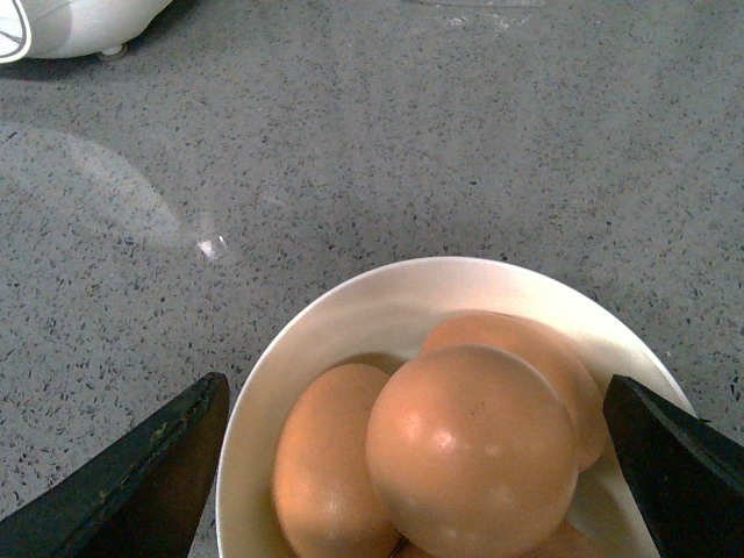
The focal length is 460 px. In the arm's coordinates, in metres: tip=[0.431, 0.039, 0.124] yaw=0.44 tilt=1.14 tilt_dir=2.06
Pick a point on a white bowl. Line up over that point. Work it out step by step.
White bowl: pixel (376, 319)
Going straight down, the gripper lands at: (409, 388)
Offset right in the picture ~ -0.009 m
Offset up in the picture ~ 0.033 m
Picture right, in the arm's axes = (cos(yaw), sin(yaw)) = (cos(0.44), sin(0.44)) = (0.905, 0.426)
Picture up, in the arm's axes = (-sin(yaw), cos(yaw)) = (-0.426, 0.905)
Move = offset right * picture right + offset up * picture up = -0.009 * (0.905, 0.426) + 0.033 * (-0.426, 0.905) = (-0.022, 0.026) m
New position = tip + move = (0.431, 0.039) + (-0.022, 0.026) = (0.409, 0.065) m
Length of the move = sqrt((-0.022)**2 + 0.026**2) = 0.034 m
Lined up before moving (within 0.02 m)? 0.034 >= 0.02, so no
